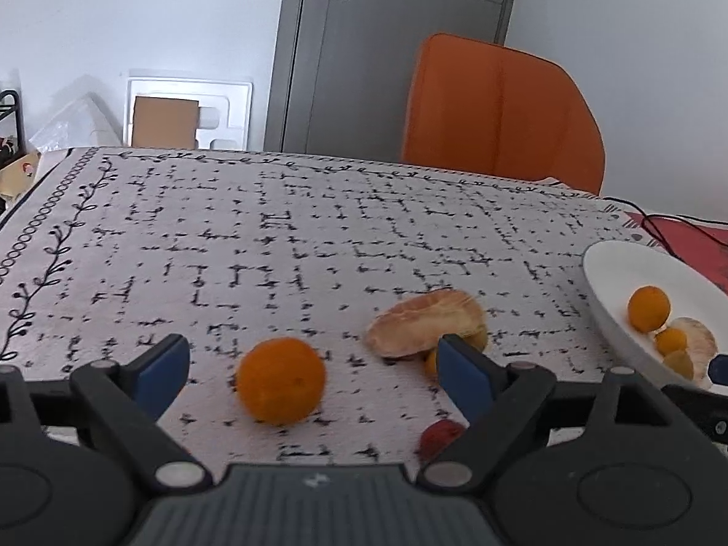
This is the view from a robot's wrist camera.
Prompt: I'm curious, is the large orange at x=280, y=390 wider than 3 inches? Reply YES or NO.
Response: NO

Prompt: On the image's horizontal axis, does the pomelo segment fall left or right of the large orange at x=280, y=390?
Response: right

